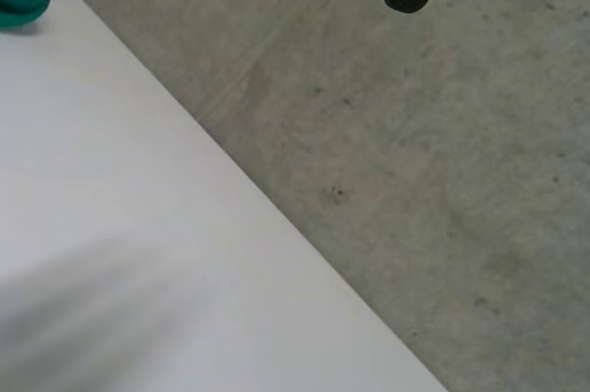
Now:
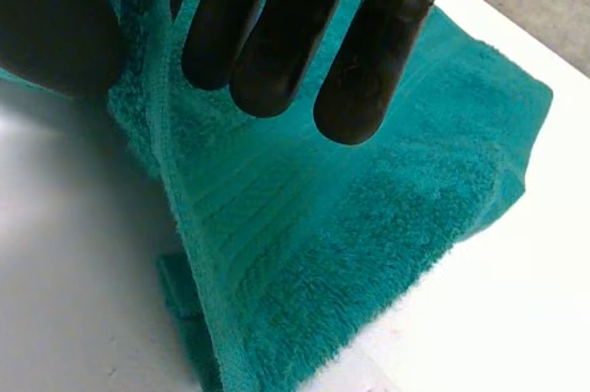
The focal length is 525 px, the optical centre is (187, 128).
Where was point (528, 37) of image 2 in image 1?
[320, 259]
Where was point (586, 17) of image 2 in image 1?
[361, 250]
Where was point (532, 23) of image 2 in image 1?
[324, 247]
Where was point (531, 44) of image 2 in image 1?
[321, 267]
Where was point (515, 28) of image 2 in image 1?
[311, 250]
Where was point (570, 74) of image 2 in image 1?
[347, 297]
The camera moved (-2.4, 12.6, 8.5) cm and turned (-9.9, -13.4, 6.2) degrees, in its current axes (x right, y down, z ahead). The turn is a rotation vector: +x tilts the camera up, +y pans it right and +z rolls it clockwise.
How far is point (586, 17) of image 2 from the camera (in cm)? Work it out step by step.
Match in image 1: (361, 250)
Lens distortion: too large to triangulate
Estimated depth ≈ 52.8 cm
